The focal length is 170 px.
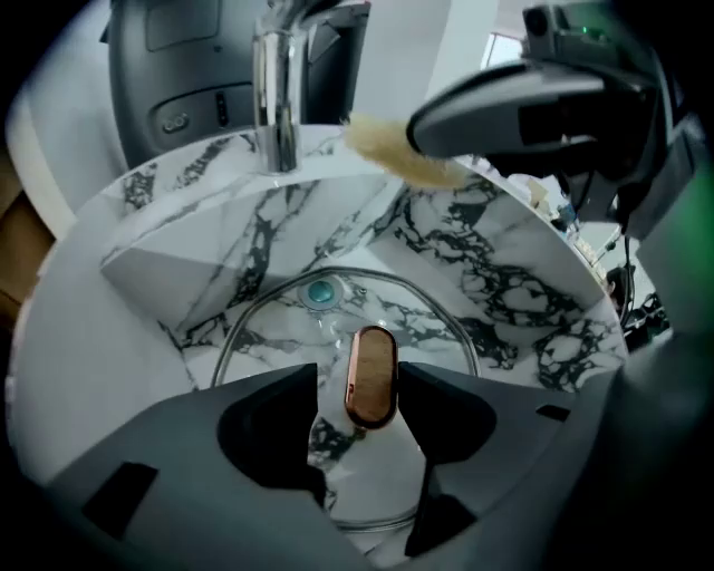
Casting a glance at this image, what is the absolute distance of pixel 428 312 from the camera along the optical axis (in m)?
0.231

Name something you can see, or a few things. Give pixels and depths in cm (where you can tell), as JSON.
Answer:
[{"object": "marble sink", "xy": [524, 291]}, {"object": "glass pot lid", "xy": [435, 325]}, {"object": "chrome faucet", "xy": [273, 90]}, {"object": "sponge", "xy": [385, 151], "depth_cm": 8.6}]

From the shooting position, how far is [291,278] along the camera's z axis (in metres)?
0.234

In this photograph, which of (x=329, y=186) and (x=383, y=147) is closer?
(x=383, y=147)

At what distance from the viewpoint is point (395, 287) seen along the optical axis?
252 millimetres

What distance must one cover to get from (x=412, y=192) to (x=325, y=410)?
33.3cm

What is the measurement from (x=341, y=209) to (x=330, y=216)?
0.70 inches

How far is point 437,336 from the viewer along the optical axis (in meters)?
0.210

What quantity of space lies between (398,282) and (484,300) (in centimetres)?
14.9

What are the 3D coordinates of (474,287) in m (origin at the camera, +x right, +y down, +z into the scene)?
(0.198, 0.006, 0.244)

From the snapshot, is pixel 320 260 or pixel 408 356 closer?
pixel 408 356

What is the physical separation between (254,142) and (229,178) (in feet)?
0.181

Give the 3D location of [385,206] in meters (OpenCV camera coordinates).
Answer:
(0.049, -0.124, 0.256)

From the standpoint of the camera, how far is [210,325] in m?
0.174

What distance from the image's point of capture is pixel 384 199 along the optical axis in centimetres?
24.0

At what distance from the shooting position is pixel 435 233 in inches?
10.35

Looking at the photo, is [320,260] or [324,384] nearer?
[324,384]

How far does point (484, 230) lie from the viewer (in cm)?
19.7
